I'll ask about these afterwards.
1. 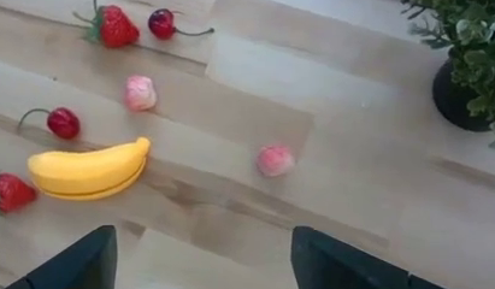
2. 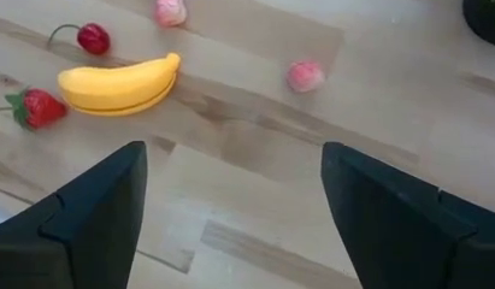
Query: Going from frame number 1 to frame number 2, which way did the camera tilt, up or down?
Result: Down
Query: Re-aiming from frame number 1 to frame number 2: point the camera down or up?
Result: Down
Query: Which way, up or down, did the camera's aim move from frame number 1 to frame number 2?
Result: Down
